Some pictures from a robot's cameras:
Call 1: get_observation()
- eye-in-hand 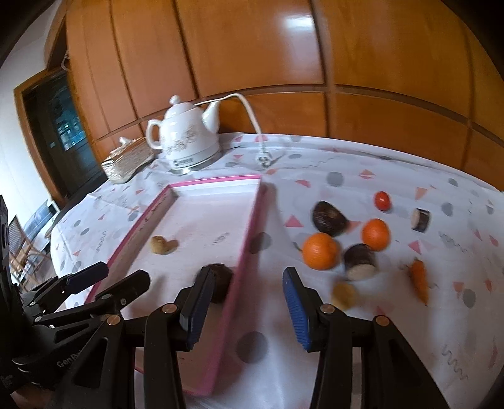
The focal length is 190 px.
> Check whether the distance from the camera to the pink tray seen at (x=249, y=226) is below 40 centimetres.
yes
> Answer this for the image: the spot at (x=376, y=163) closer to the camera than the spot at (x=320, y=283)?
no
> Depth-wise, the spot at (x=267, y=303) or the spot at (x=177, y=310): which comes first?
the spot at (x=177, y=310)
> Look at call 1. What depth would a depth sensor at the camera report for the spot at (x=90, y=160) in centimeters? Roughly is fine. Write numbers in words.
three hundred four centimetres
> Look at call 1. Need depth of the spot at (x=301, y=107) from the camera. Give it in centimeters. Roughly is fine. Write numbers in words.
forty centimetres
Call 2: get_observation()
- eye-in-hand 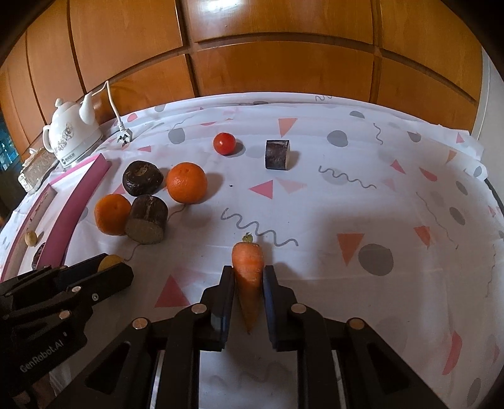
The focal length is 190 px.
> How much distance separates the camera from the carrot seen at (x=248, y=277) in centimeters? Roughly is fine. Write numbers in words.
eleven centimetres
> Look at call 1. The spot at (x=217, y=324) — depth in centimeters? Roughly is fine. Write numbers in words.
seventeen centimetres
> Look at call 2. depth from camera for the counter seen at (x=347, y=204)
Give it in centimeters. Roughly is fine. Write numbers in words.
sixteen centimetres
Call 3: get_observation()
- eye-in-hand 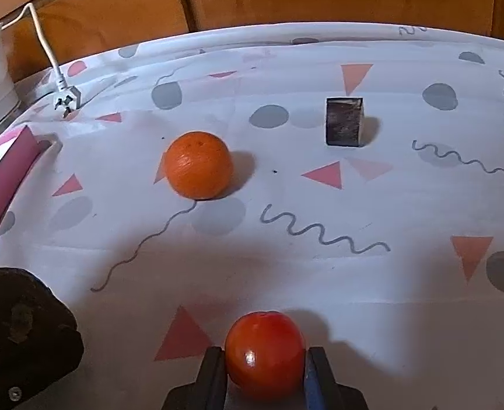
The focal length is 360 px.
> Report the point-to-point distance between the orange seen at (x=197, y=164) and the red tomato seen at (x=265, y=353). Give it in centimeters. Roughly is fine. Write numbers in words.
twelve centimetres
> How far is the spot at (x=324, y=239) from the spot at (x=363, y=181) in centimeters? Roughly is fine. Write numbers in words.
five centimetres
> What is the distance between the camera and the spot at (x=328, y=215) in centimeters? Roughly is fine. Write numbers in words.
nineteen centimetres
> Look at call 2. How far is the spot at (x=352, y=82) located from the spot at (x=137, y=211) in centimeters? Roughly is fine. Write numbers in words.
forty-three centimetres
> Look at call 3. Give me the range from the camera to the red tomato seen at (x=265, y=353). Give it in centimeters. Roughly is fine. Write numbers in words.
eleven centimetres
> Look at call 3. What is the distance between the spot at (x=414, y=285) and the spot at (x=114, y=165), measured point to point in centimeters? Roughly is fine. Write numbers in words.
twenty-two centimetres
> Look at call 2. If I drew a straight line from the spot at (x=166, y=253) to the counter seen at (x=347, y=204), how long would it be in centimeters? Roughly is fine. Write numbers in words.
sixteen centimetres
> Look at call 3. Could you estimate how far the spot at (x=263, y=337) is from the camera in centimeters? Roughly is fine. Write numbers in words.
eleven centimetres
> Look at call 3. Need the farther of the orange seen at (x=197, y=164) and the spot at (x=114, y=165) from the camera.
the spot at (x=114, y=165)
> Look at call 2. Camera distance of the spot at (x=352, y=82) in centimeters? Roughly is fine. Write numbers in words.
twenty-eight centimetres
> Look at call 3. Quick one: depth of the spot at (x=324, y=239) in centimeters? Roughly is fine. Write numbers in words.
seventeen centimetres
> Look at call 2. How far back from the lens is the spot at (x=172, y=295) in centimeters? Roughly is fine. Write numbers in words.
twelve centimetres
